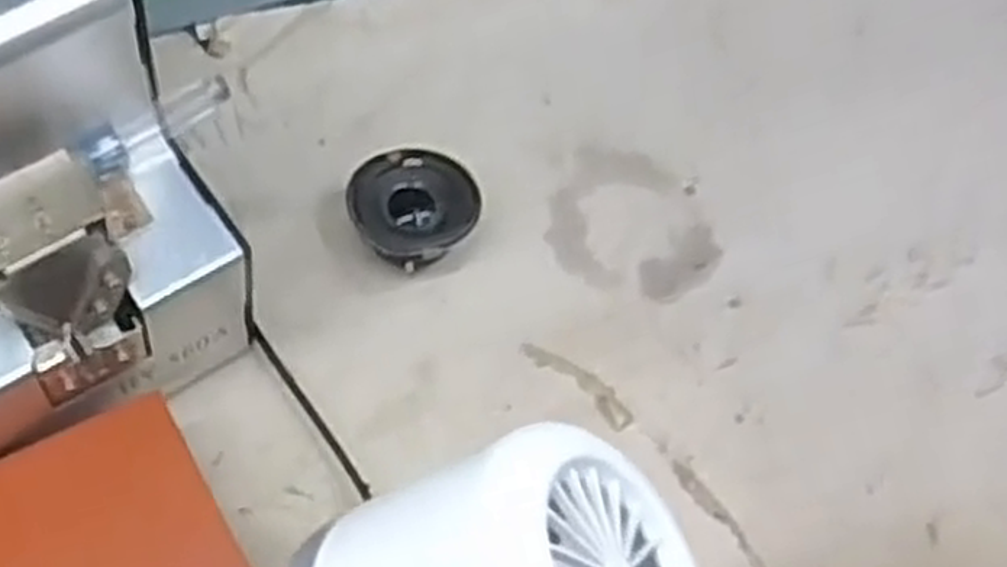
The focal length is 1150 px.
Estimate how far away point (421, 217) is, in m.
0.435
